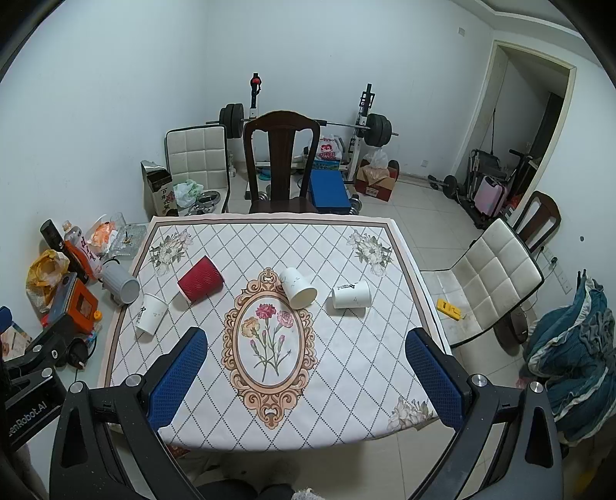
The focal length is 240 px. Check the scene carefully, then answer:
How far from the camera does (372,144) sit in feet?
6.45

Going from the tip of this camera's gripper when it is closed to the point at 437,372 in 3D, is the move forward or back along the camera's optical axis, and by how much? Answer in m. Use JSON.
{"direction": "back", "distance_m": 0.050}

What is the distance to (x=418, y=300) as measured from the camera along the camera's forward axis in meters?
0.64

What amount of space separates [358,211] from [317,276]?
1.51 meters

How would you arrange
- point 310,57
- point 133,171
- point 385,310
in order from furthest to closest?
point 310,57 > point 133,171 > point 385,310

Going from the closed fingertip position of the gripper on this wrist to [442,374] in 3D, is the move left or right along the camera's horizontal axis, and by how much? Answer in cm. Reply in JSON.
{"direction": "right", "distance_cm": 5.3}

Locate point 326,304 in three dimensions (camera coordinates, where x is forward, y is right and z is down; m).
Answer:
(0.609, 0.054, 0.111)

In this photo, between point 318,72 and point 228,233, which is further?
point 318,72

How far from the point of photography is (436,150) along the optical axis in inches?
94.84

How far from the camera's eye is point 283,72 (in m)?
1.63

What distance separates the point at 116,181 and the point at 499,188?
3.26 metres

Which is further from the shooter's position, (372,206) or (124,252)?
(372,206)

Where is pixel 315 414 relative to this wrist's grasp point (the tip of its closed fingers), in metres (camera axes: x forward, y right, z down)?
(0.296, 0.020, 0.284)

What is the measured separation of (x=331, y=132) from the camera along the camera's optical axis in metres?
2.20

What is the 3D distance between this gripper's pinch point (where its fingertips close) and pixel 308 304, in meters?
0.47

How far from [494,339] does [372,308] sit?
1499 millimetres

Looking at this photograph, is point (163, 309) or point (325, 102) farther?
point (325, 102)

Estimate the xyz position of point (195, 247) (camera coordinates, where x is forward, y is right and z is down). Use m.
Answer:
(0.690, -0.346, -0.044)

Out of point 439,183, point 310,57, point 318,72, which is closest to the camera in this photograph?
point 310,57

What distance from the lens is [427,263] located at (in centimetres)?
177.8

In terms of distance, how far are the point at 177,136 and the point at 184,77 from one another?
576mm

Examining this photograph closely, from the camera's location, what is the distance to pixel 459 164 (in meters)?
2.49

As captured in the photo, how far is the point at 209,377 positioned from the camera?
1.476 feet

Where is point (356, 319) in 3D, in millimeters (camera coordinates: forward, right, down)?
(588, 130, 147)

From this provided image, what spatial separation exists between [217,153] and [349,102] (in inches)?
57.99

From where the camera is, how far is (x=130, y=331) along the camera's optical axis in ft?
1.57

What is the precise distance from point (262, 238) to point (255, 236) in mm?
24
